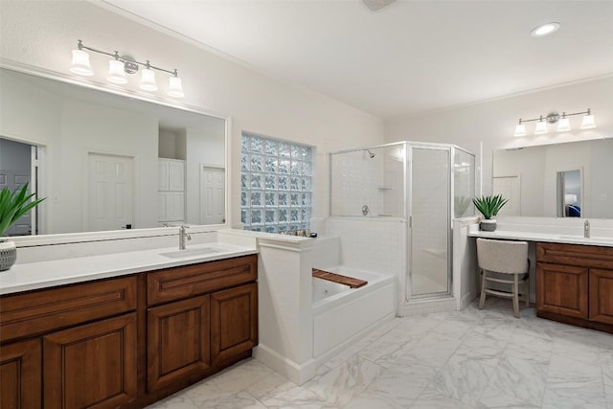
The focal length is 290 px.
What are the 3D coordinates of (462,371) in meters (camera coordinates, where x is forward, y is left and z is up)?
(2.05, -1.10, -1.17)

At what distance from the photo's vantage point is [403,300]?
3041 millimetres

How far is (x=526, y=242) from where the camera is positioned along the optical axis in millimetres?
2904

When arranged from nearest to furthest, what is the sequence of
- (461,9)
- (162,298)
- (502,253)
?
(162,298), (461,9), (502,253)

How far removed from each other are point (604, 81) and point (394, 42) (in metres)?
2.47

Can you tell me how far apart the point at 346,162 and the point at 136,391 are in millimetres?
3069

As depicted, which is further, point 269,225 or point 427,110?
point 427,110

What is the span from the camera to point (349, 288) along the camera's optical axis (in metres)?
2.66

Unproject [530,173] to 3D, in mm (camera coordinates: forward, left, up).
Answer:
(3514, -2692, 369)

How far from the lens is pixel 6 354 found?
1.22 m

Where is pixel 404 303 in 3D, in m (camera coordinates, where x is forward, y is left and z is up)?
(3.05, -1.03, -1.03)

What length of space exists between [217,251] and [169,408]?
96cm

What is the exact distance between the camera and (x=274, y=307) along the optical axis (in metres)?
2.09

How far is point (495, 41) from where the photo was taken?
2412mm

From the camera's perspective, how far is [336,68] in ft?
9.67

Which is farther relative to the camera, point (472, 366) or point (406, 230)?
point (406, 230)

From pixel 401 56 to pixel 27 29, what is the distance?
107 inches

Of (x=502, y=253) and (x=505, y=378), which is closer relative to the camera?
(x=505, y=378)

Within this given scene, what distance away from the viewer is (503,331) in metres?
2.67

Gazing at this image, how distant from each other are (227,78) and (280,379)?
252 cm

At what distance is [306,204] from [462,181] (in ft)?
6.39

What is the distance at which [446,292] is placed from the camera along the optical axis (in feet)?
10.7

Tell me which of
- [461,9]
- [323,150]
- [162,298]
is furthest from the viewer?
[323,150]
